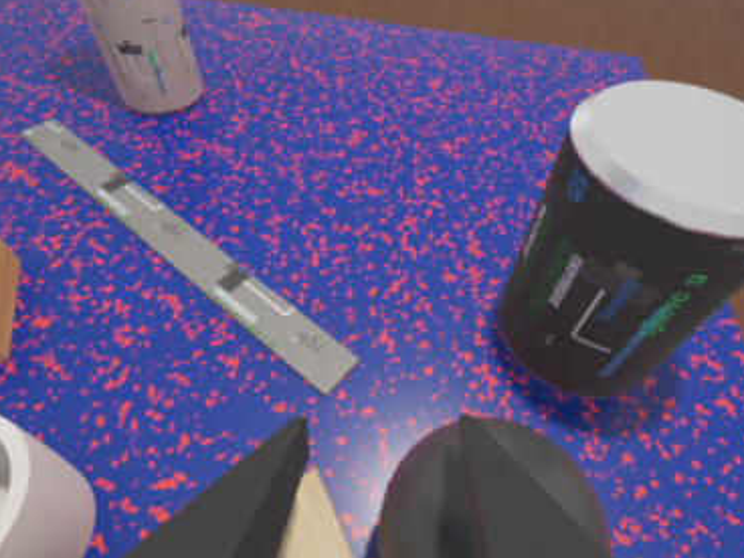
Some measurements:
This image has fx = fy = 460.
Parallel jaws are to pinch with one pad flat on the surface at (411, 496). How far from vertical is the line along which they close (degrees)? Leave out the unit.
51
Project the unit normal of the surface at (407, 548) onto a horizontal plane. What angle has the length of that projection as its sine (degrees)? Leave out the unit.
55
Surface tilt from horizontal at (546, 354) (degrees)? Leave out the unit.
90
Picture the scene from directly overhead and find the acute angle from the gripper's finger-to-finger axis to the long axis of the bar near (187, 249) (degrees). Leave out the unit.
39
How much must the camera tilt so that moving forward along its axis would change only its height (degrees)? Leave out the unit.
37
